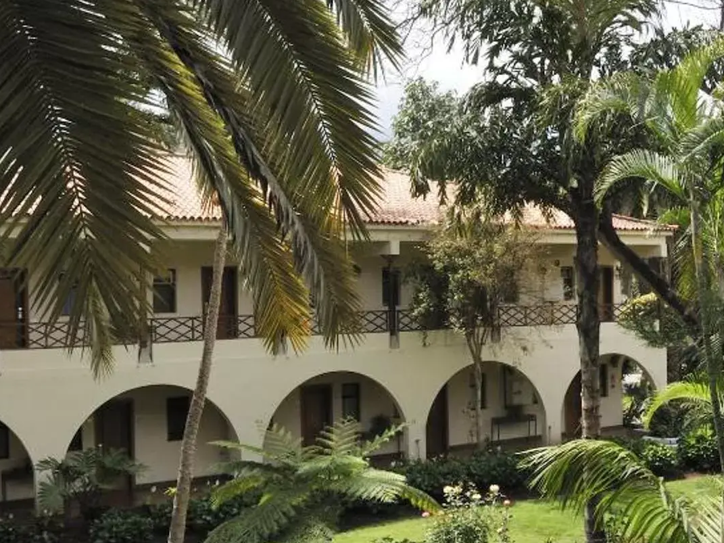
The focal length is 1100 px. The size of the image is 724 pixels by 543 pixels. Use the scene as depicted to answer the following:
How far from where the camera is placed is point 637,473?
6.12 meters

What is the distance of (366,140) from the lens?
5.59 metres

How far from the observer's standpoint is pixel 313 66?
213 inches

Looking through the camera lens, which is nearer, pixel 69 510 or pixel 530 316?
pixel 69 510

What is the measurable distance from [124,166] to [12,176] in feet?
1.05

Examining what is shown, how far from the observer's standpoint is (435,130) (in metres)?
16.4

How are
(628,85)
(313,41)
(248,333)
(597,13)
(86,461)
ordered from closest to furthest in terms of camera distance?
(313,41)
(628,85)
(597,13)
(86,461)
(248,333)

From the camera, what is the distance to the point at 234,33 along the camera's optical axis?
5109mm

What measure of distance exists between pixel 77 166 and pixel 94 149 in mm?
71

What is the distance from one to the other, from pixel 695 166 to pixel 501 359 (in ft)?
44.5

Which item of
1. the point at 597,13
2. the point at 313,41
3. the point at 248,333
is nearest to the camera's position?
the point at 313,41

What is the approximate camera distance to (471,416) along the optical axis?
25.5 metres

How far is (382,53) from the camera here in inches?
289

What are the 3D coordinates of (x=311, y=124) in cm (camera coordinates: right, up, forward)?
(-21, 67, 531)

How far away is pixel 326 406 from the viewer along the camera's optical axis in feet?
76.9

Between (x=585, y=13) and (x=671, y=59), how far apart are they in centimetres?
192

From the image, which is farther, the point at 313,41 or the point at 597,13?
the point at 597,13

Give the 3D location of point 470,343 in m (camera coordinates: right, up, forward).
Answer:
(2.29, -1.50, 22.66)

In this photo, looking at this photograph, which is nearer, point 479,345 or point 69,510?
point 69,510

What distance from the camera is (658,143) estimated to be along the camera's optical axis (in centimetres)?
1181

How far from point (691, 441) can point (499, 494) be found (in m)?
5.61

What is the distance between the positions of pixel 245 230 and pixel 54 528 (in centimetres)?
1333

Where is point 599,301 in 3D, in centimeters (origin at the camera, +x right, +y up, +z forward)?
(428, -55, 1939)
